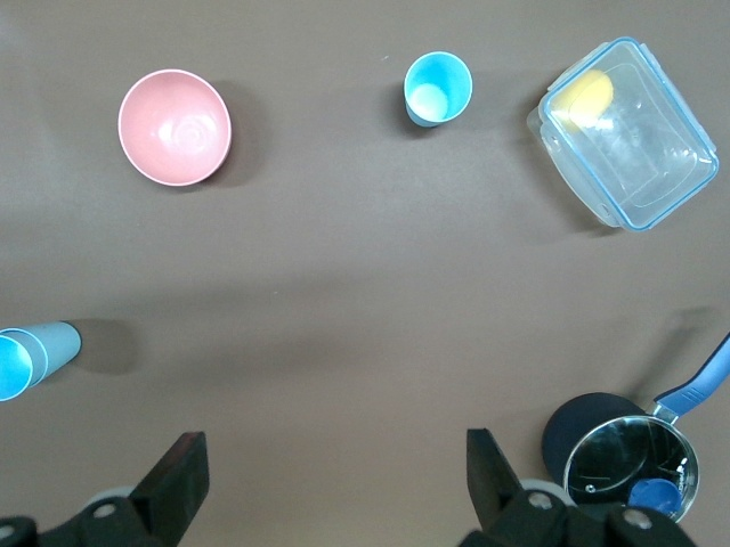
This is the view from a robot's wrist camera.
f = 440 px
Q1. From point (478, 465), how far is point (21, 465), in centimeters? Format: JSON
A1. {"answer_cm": 76.6}

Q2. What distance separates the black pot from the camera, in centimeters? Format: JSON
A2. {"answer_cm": 55.5}

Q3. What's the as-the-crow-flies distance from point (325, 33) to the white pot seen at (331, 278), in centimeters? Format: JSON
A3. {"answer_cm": null}

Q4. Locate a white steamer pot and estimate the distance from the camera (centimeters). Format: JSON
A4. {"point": null, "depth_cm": null}

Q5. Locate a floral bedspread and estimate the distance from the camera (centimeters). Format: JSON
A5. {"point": null, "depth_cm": null}

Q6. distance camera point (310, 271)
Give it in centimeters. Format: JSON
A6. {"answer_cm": 59.8}

